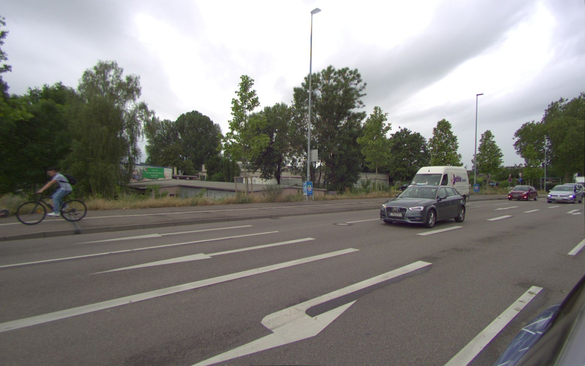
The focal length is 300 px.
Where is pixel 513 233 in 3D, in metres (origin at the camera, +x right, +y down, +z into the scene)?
(6.64, 1.53, 8.93)

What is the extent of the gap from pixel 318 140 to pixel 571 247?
39.3 meters

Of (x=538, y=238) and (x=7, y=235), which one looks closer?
(x=7, y=235)

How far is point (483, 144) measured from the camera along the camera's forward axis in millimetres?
42122

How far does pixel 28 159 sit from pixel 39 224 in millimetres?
35319

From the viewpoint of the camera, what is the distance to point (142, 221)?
9.95 metres

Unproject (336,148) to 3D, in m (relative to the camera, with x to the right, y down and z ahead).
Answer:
(6.00, -3.79, 37.95)

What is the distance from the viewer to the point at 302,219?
469 inches

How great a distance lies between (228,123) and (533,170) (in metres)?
58.5

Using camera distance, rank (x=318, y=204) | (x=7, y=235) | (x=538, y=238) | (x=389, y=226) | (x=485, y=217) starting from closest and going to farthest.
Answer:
(x=7, y=235)
(x=538, y=238)
(x=389, y=226)
(x=485, y=217)
(x=318, y=204)

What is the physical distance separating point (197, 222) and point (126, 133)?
1221 inches

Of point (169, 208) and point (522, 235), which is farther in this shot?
point (169, 208)

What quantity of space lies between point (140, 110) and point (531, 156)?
63738mm

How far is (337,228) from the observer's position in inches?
383

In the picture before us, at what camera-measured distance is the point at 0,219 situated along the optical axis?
9806 mm

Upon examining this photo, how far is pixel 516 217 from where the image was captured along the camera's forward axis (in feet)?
43.0

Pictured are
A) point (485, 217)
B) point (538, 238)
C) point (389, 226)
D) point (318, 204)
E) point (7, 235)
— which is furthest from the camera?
point (318, 204)

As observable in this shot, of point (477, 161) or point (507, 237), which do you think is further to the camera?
point (477, 161)

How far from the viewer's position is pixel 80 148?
109 feet

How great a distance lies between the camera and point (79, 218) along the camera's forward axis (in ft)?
33.2

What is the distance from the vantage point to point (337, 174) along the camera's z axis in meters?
40.2

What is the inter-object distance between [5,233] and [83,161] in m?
32.4

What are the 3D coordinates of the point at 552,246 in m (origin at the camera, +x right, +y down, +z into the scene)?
(6.17, 1.50, 7.06)
